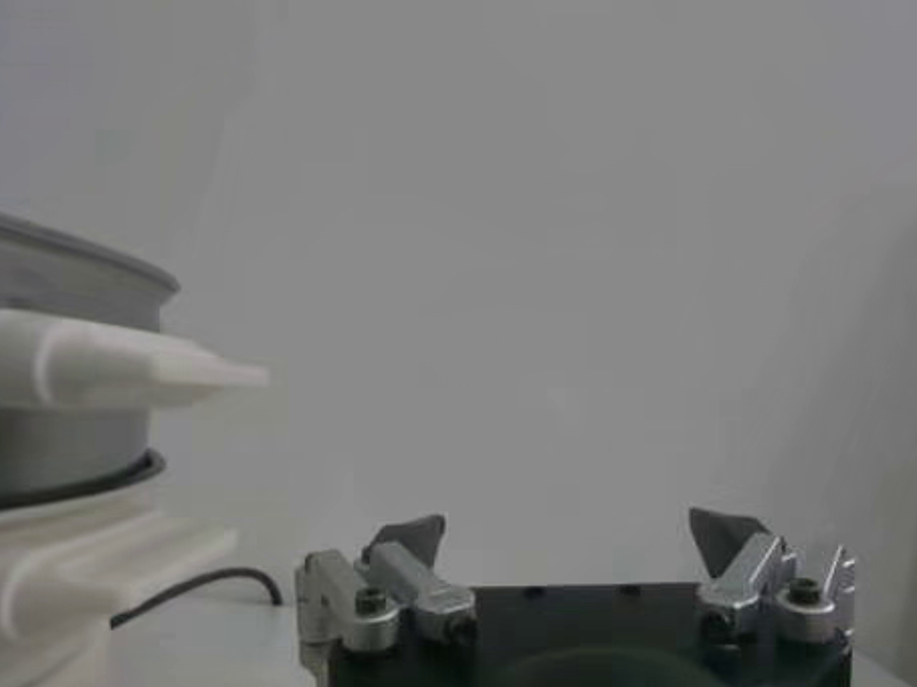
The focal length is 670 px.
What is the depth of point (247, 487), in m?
0.539
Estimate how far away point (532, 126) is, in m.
0.565
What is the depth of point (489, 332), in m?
0.567
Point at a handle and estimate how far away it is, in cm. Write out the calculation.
Location: (47, 362)
Edge pixels: (110, 409), (117, 326)
Size in pixels = sqrt((117 - 110)^2 + (409 - 326)^2) = 83 px
Physical size: about 2.2 cm
Distance from the camera = focal length * physical size / size in pixels = 670 * 2.2 / 83 = 17.8 cm
